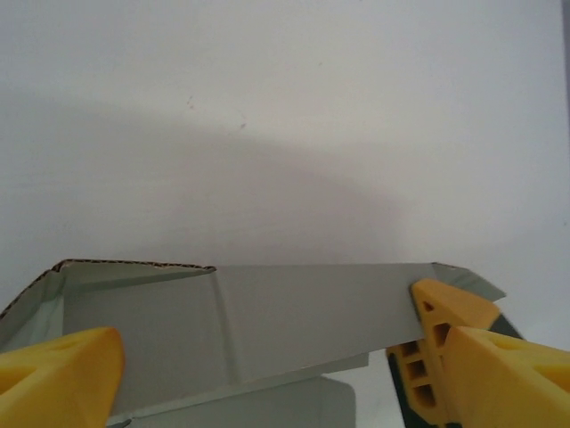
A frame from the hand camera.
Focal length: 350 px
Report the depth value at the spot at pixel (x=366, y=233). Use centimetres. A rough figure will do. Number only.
30
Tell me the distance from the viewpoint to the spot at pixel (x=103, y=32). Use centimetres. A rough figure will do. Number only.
20
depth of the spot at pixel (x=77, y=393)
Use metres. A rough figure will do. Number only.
0.07
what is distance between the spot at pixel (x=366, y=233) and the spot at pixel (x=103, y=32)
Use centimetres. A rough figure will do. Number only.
23
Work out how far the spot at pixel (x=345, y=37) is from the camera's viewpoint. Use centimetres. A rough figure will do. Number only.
29
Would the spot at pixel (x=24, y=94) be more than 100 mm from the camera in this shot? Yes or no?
Yes
